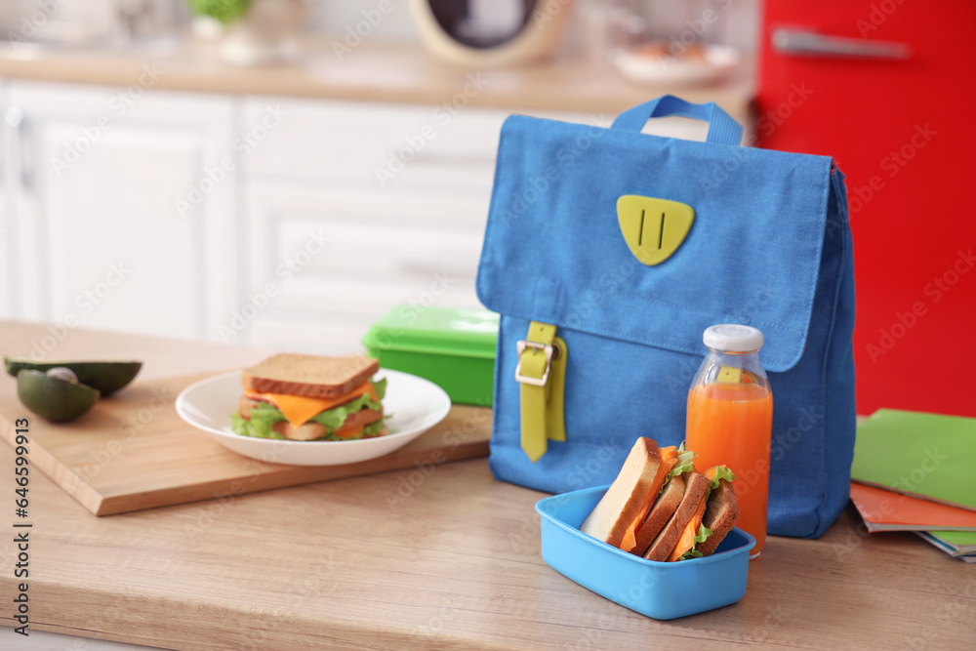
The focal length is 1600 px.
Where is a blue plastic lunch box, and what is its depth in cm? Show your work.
Position in the image: (635, 570)
Edge pixels: (542, 535), (743, 593)
Size in the image = sqrt((743 - 542)^2 + (593 - 535)^2) = 209 px
True size: about 14.3 cm
Distance from the camera = focal length * true size / size in the image = 1600 * 14.3 / 209 = 109.5 cm
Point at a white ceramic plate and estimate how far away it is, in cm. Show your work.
Position in the image: (397, 402)
Edge pixels: (184, 420), (446, 414)
Size in the image = sqrt((446 - 184)^2 + (420 - 414)^2) = 262 px
True size: about 22.1 cm
Distance from the camera = focal length * true size / size in the image = 1600 * 22.1 / 262 = 135.0 cm
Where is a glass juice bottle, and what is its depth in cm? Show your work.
Position in the image: (734, 420)
Edge pixels: (722, 326), (752, 556)
Size in the image = sqrt((752 - 722)^2 + (556 - 326)^2) = 232 px
True size: about 16.7 cm
Distance from the camera = focal length * true size / size in the image = 1600 * 16.7 / 232 = 115.2 cm
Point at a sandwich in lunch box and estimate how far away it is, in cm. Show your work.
Position in the image: (666, 505)
Edge pixels: (588, 516), (734, 501)
Size in the image = sqrt((734 - 588)^2 + (516 - 501)^2) = 147 px
True size: about 10.1 cm
Distance from the camera = focal length * true size / size in the image = 1600 * 10.1 / 147 = 109.9 cm
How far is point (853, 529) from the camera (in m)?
1.222
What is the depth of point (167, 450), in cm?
131.3
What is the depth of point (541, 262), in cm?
129.1
